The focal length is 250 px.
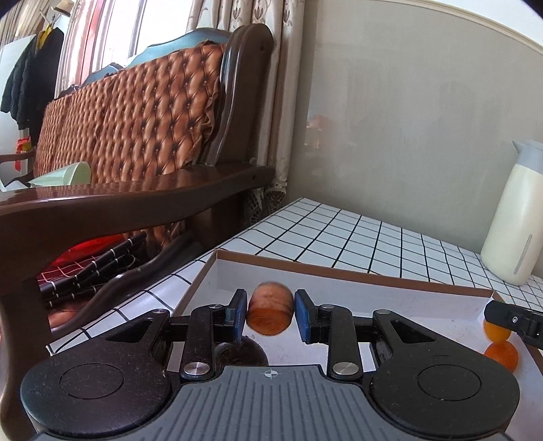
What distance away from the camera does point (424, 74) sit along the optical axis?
388 millimetres

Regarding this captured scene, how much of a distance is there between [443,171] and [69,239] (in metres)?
0.631

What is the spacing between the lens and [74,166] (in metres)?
0.568

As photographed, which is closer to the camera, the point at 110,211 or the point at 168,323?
the point at 168,323

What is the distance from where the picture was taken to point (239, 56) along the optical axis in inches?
15.65

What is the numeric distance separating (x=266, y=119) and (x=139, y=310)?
1.579ft

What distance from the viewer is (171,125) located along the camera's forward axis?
1.525ft

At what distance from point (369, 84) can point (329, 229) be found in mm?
340

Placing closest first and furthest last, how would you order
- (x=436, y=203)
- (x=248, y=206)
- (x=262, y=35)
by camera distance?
(x=262, y=35)
(x=436, y=203)
(x=248, y=206)

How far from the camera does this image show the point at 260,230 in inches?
15.48

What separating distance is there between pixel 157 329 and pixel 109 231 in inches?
8.15

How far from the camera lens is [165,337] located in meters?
0.082

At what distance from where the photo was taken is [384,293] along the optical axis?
0.224 meters

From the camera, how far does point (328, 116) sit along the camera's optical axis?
525 mm

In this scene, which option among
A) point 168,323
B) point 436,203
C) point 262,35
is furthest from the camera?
point 436,203

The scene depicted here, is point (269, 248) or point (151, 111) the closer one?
point (269, 248)

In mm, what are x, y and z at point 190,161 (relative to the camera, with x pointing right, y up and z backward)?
(-153, 137, -449)

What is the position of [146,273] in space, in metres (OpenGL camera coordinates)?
(-0.207, -0.064, -0.381)

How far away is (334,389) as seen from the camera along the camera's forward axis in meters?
0.052

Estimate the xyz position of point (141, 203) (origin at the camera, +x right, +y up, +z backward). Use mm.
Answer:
(-150, 35, -264)

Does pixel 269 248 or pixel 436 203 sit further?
pixel 436 203

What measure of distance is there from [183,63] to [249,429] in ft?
2.038

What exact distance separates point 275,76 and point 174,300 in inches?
20.02
